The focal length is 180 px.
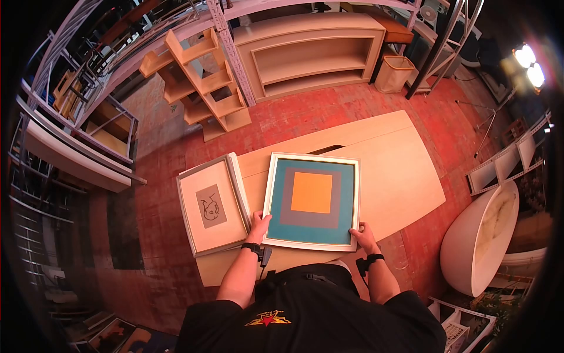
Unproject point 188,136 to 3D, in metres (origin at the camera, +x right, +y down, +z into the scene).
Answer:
(-1.072, -0.397, 1.880)

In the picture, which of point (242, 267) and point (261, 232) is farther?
point (261, 232)

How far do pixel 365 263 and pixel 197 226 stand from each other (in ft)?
2.319

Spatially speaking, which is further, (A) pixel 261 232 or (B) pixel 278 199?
(B) pixel 278 199

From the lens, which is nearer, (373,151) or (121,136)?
(373,151)

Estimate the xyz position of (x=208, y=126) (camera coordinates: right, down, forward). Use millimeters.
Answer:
(-817, -500, 1857)

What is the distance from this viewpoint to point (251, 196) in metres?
0.778

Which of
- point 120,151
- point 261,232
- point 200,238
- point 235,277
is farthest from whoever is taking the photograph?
point 120,151

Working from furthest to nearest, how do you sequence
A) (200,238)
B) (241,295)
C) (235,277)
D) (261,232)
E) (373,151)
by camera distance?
(373,151) → (200,238) → (261,232) → (235,277) → (241,295)

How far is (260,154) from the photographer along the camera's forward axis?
0.833 metres

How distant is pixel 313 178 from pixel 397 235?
3.865ft

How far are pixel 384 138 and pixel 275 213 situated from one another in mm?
641

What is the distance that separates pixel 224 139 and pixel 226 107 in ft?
1.133

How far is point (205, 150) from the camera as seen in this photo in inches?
71.36

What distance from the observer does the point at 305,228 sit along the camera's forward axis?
2.295ft

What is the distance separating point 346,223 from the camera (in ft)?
2.245

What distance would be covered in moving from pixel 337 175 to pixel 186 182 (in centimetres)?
69.9

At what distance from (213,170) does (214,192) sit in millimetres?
104

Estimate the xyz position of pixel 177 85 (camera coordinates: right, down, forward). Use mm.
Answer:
(-838, -691, 1165)

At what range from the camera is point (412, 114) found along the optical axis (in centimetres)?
162.0

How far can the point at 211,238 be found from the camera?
2.300 ft

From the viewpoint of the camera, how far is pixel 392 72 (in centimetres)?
139.0

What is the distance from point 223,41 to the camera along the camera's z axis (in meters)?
1.047
